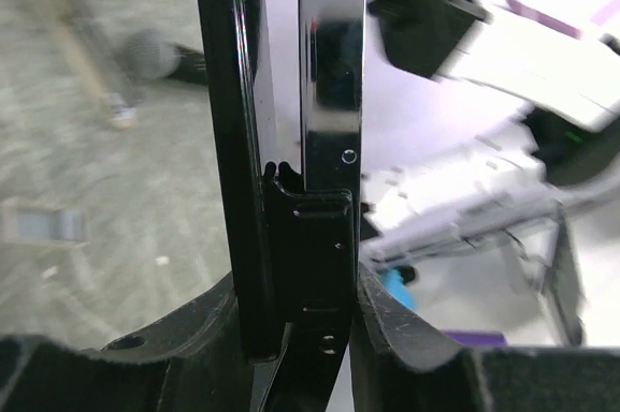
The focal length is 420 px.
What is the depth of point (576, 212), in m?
0.726
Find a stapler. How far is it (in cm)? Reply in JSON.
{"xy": [329, 118], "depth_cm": 9.7}
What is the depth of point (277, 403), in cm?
11.6
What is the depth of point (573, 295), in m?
0.800
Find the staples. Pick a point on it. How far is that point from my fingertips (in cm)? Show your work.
Where the fingertips would meet: pixel (306, 267), depth ≈ 14.9 cm
Staples: pixel (43, 224), depth ≈ 31.0 cm
Ahead = object depth - fingertip depth = 31.0 - 14.9 = 16.1 cm
Right of the fingertips ≈ -20.2 cm
Down from the fingertips ≈ -1.2 cm
Distance = sqrt(ahead^2 + right^2 + down^2) = sqrt(16.1^2 + (-20.2)^2 + (-1.2)^2) = 25.9 cm
